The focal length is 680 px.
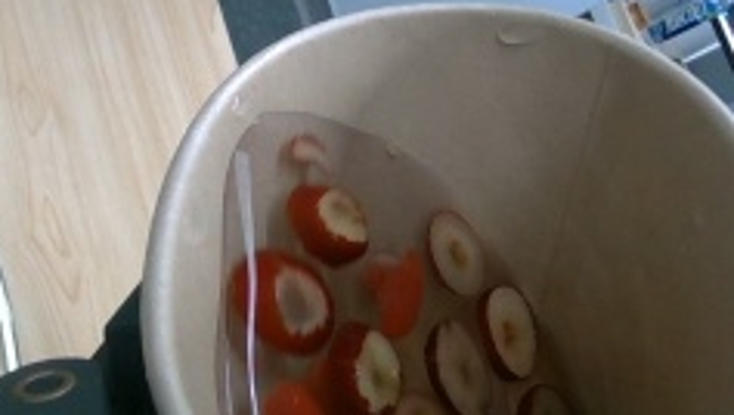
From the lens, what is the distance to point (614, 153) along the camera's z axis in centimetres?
10.3

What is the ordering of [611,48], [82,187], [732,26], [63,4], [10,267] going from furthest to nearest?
1. [732,26]
2. [63,4]
3. [82,187]
4. [10,267]
5. [611,48]

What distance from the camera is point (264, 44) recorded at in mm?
1594

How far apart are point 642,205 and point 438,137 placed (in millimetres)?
38

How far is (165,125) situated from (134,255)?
0.338ft

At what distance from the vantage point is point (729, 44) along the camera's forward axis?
5.258ft

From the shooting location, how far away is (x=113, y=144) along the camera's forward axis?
42.7 cm

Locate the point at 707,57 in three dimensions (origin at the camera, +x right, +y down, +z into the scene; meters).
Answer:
(0.955, -0.421, 1.844)

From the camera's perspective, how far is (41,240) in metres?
0.368

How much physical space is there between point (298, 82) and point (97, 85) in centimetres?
38.1

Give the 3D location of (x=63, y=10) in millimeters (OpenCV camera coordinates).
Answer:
(-193, -125, 435)

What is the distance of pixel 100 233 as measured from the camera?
15.63 inches

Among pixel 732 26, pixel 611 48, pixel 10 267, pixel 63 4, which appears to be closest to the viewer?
pixel 611 48

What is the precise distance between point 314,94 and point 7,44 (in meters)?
0.367

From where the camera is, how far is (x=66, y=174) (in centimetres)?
39.4

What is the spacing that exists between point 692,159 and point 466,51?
0.125 feet

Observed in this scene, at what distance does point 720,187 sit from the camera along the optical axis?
0.085 metres

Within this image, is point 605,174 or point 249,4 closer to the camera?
point 605,174

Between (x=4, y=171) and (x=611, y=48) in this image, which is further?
(x=4, y=171)

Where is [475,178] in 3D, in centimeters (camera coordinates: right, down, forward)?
(2.0, -0.5, 12.5)

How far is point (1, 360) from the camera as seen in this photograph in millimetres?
208

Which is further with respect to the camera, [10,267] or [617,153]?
[10,267]
